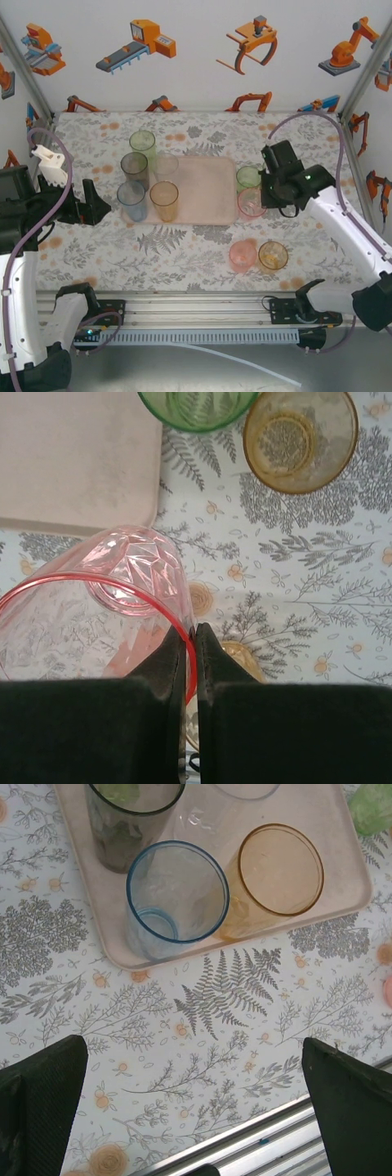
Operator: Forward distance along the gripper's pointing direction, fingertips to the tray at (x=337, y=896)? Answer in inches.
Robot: ~13.4 inches.
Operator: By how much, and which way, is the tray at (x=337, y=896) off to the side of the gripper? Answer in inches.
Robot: 7.8 inches right.
